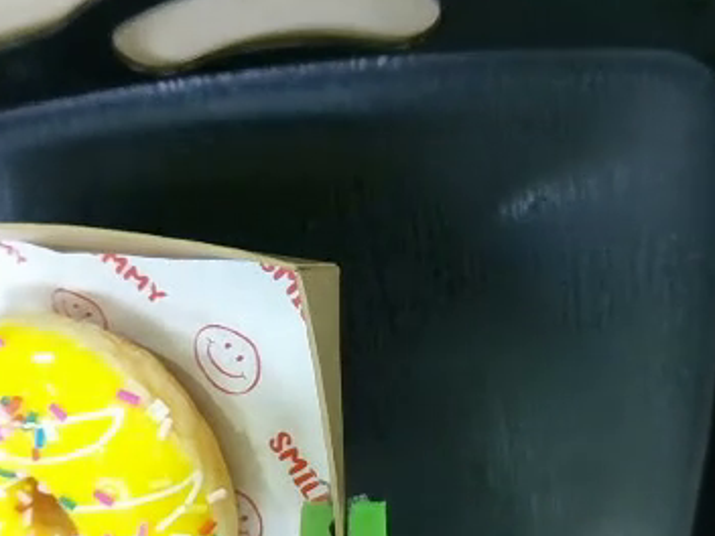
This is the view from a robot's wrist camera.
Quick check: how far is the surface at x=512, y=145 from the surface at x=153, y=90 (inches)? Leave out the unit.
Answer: 4.0
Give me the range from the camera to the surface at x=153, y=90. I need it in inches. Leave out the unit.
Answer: 7.9
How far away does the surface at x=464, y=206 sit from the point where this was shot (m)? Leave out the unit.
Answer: 0.204
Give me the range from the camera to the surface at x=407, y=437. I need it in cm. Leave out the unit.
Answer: 22.7
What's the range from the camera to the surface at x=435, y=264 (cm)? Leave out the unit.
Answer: 21.0
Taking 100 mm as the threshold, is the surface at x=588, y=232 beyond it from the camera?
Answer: Yes
